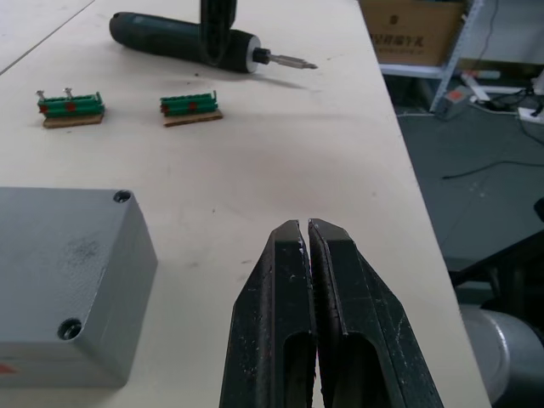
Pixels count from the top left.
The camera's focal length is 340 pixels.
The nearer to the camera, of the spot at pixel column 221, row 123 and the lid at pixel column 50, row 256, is the lid at pixel column 50, row 256.
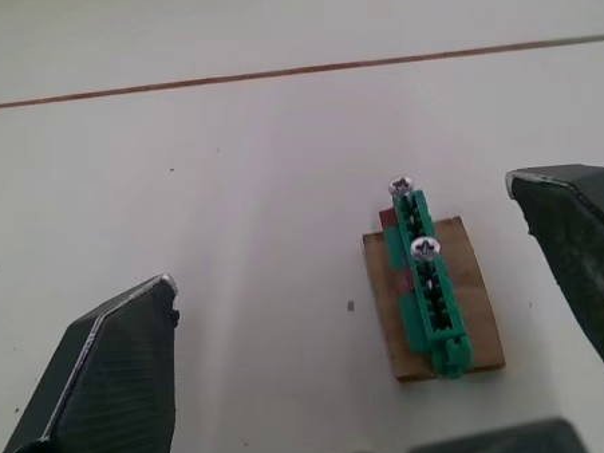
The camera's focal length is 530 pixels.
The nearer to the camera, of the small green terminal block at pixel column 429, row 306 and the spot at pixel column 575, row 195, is the spot at pixel column 575, row 195.
